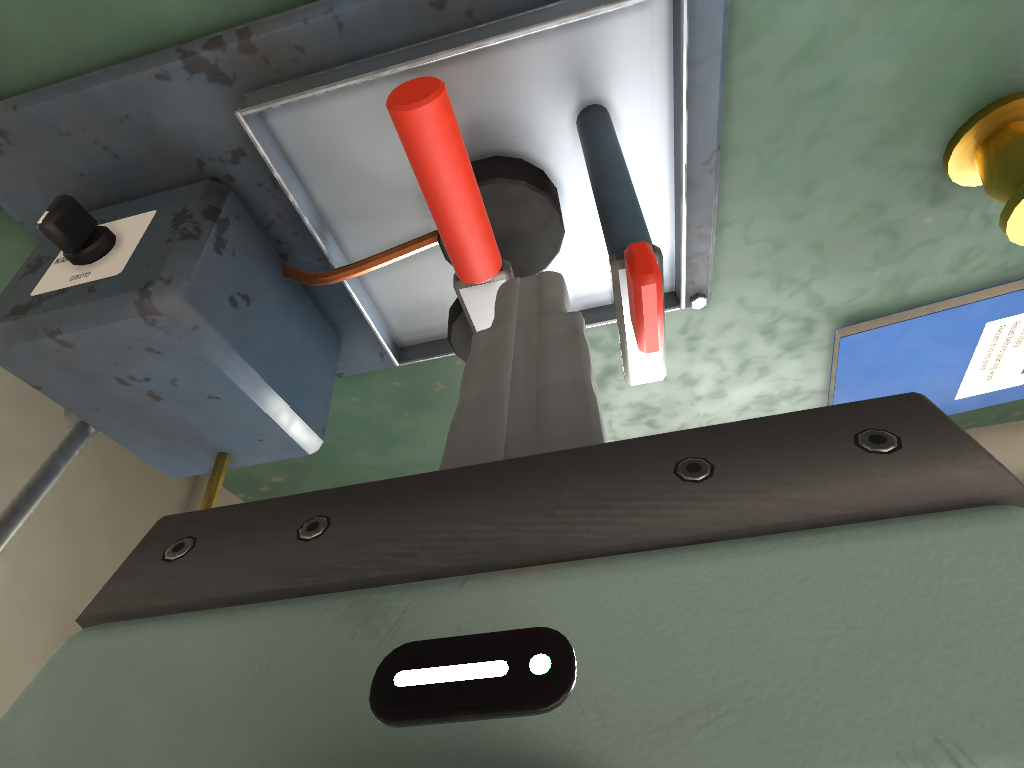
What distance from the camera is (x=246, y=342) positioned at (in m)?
0.362

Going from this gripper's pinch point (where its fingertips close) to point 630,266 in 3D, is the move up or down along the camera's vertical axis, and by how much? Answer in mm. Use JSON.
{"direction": "up", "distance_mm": 25}

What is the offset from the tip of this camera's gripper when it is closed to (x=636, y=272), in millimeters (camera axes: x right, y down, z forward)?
(44, -22, 48)

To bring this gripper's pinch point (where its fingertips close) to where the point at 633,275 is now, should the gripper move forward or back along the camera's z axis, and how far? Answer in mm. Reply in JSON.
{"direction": "forward", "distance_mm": 50}

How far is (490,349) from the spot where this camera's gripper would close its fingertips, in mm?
52

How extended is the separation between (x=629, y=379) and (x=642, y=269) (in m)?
0.104

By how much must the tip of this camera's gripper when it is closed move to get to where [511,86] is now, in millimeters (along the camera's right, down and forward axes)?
(-9, -157, 155)

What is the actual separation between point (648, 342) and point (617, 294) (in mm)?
31

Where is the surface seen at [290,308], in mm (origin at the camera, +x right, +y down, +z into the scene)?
(-169, -57, 424)

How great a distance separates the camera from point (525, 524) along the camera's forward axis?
0.218ft

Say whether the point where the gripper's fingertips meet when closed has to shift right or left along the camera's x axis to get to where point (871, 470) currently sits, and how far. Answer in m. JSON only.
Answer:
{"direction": "right", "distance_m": 0.031}

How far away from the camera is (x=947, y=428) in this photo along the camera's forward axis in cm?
6.3

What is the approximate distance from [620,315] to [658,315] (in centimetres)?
4.0

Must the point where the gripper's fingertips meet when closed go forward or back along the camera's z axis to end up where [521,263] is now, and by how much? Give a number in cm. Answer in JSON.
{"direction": "forward", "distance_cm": 22.4}

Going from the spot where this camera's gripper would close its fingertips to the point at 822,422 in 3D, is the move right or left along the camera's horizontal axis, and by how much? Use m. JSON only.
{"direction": "right", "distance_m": 0.030}

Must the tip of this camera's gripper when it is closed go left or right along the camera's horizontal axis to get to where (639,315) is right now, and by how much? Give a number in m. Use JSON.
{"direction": "right", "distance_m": 0.048}

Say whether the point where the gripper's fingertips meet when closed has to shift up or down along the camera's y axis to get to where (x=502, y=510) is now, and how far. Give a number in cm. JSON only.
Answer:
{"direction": "down", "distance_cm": 4.1}

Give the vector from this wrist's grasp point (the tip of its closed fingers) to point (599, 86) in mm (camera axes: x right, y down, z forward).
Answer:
(45, -158, 158)

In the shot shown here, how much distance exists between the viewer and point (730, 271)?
1.610 ft

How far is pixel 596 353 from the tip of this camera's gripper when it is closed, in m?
0.392
